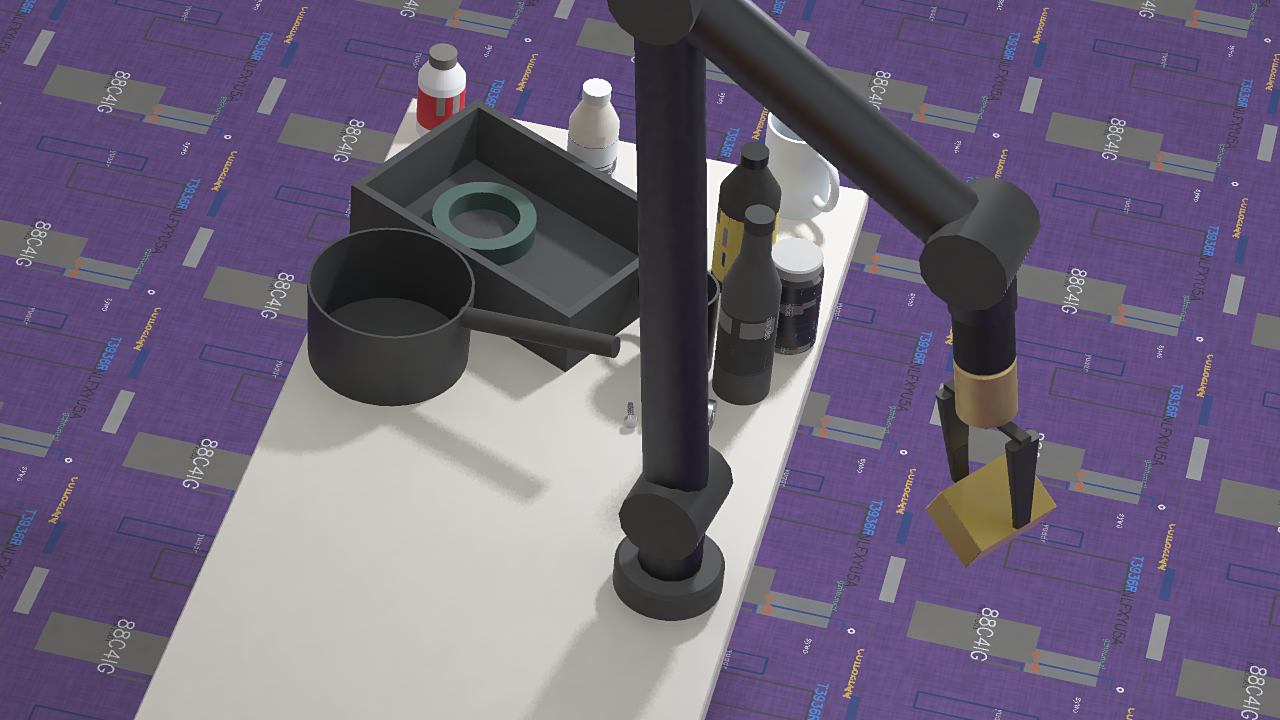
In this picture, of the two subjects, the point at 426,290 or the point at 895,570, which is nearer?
the point at 426,290

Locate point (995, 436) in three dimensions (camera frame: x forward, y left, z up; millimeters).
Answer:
(5674, -435, -94)

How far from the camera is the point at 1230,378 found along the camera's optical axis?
18.971 feet

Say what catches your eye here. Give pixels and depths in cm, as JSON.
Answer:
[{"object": "box", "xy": [983, 512], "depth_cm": 427.7}, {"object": "pot", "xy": [407, 318], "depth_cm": 480.0}]

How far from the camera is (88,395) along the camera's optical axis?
5617 mm

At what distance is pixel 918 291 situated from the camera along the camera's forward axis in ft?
19.241

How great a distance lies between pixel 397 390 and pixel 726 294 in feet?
1.139

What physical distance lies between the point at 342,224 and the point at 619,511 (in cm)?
152.0

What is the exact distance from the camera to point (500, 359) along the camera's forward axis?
15.648ft

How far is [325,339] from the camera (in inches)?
184.28

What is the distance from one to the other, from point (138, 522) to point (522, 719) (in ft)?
3.864

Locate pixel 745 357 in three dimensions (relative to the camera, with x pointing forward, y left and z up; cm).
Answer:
(469.8, -10.7, 0.3)

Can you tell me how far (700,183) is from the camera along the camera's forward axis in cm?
419.6

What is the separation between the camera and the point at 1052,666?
17.675 feet

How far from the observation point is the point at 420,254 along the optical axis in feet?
15.676

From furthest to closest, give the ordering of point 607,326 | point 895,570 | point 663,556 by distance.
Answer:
point 895,570 > point 607,326 > point 663,556

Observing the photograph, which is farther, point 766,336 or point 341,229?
point 341,229

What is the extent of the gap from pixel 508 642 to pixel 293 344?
1310mm
